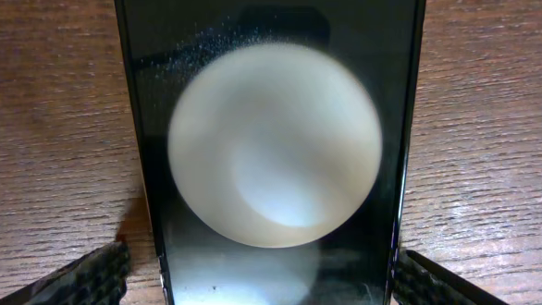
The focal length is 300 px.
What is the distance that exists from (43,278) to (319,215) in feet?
0.231

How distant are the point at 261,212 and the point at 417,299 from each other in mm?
52

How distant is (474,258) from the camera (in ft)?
0.338

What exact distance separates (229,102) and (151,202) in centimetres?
4.0

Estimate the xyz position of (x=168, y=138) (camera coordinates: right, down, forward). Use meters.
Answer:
(-0.028, -0.004, 0.083)

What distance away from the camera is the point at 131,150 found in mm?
90

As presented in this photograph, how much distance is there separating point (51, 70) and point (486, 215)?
14.1 cm

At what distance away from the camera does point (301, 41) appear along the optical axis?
0.255 feet

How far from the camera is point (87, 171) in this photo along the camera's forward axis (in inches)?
3.62

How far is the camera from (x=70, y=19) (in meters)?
0.080

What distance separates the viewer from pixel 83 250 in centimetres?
9.9

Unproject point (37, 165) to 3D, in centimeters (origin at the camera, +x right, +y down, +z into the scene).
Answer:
(-7.3, 0.4, 9.1)

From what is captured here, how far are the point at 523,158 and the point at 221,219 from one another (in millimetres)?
95

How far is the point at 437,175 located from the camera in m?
0.095

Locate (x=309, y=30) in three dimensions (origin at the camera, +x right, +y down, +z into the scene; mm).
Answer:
(10, -31, 77)

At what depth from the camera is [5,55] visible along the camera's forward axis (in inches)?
3.24

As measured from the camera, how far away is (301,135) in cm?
8.2

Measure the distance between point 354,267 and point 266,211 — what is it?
0.035 meters
